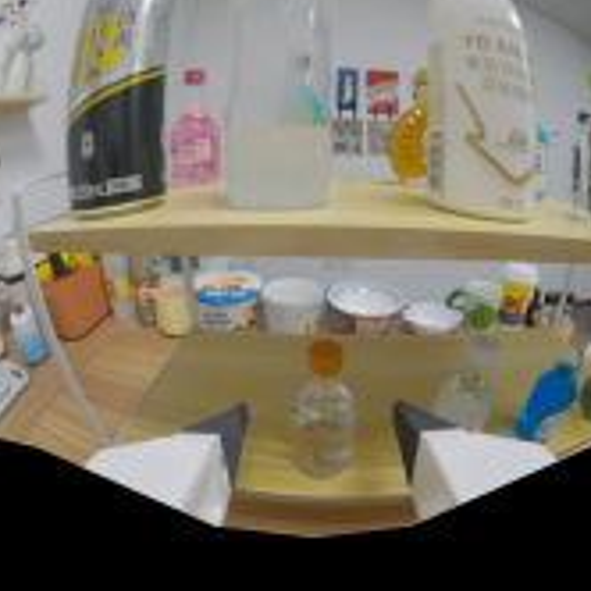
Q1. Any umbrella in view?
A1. No

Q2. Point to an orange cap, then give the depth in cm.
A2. (x=325, y=357), 15.2 cm

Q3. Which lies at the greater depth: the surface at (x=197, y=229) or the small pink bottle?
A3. small pink bottle

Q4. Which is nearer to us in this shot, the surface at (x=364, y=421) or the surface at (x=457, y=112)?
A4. surface at (x=457, y=112)

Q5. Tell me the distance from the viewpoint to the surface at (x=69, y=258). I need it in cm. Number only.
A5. 53.7

